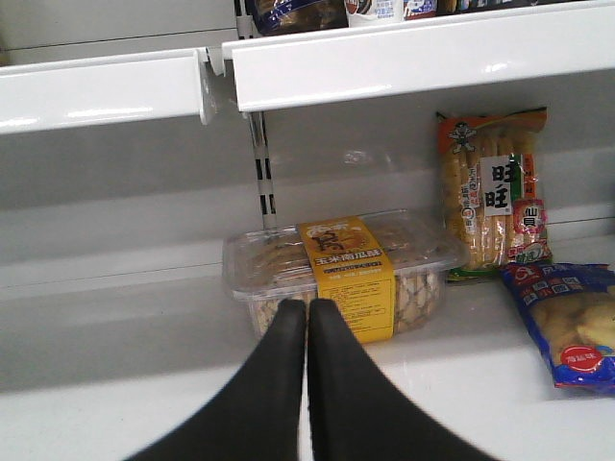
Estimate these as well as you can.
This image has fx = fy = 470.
Verify: point (294,423) has smaller depth from the camera than the white shelf at (115,404).
yes
How far into the scene is point (130,404), counting from the camera?
443mm
What's the distance to point (274,65) from the camera position?
215mm
In three-dimensional space, how far apart are the white shelf at (115,404) and point (130,404)?
15mm
Is point (335,436) out past 30mm from the camera?
yes
